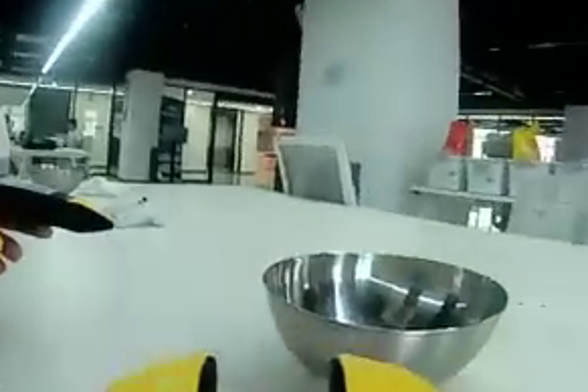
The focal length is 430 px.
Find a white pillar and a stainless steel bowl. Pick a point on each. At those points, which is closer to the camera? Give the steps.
White pillar: pixel (382, 27), depth: about 324.8 cm
Stainless steel bowl: pixel (419, 314), depth: about 34.5 cm
Comparison: 34.5 < 324.8
Closer to the camera: stainless steel bowl
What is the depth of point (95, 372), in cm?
29.2
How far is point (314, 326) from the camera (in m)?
0.260
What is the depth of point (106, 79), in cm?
625.8
